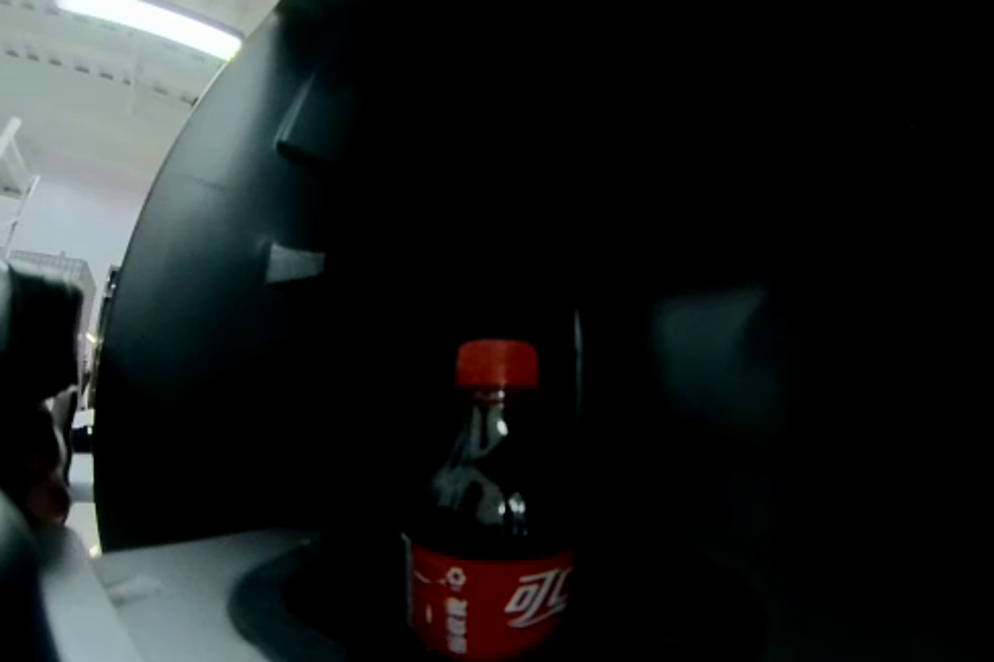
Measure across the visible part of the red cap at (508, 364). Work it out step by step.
Real size ≈ 2.7 cm
Opposite edges: (457, 364), (538, 364)
Size in the image = 538 - 457 = 81 px
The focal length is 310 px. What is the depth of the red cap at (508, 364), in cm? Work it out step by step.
Distance from the camera = focal length * real size / size in the image = 310 * 2.7 / 81 = 10.3 cm
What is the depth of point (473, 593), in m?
0.07
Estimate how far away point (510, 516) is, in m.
0.07
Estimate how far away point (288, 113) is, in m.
0.10
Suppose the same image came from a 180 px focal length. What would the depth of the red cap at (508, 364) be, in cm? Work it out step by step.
Distance from the camera = focal length * real size / size in the image = 180 * 2.7 / 81 = 6.0 cm
